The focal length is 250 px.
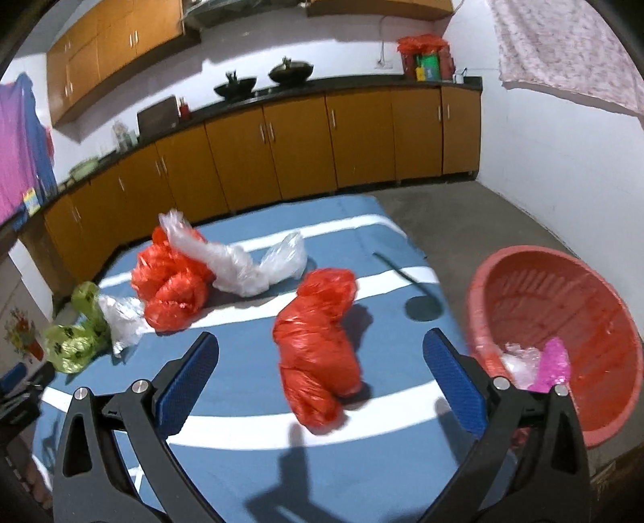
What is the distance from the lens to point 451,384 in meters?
0.078

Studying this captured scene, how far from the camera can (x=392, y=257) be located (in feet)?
0.915

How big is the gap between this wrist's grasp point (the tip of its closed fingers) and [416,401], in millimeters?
92

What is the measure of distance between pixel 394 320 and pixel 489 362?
94mm

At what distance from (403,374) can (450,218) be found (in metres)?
1.346

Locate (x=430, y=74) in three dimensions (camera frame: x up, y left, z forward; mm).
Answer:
(1389, -809, 1319)

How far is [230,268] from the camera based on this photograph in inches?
9.36

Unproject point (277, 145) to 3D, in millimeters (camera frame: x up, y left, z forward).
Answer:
(719, 277, 1409)

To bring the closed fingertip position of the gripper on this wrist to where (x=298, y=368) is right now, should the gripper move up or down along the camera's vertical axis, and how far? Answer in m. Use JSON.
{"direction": "down", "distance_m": 0.029}

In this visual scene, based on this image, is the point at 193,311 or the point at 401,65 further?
the point at 401,65

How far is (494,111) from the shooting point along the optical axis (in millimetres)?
1171

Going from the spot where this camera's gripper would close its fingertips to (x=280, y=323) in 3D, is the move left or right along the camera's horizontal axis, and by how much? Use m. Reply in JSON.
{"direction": "left", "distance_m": 0.028}

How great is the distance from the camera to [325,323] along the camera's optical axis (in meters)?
0.158

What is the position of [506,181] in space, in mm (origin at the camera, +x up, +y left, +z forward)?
(564, -1302, 1317)

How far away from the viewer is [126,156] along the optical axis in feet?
4.037

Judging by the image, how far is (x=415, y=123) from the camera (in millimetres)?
1385

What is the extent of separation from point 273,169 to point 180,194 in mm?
690

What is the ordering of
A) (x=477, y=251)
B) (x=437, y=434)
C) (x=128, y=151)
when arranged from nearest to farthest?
(x=437, y=434) → (x=477, y=251) → (x=128, y=151)

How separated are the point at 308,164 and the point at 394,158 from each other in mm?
588

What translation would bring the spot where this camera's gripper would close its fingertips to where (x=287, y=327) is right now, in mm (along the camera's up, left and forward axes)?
(-6, 23, 25)

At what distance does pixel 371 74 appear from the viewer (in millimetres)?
1594

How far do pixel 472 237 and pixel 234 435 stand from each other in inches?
51.49

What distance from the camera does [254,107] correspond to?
124.2 cm

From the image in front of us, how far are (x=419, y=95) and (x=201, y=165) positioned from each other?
59.00 inches

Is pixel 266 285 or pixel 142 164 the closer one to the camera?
pixel 266 285

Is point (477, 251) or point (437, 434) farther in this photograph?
point (477, 251)

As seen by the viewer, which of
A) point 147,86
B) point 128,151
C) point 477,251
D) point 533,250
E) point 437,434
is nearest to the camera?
point 437,434
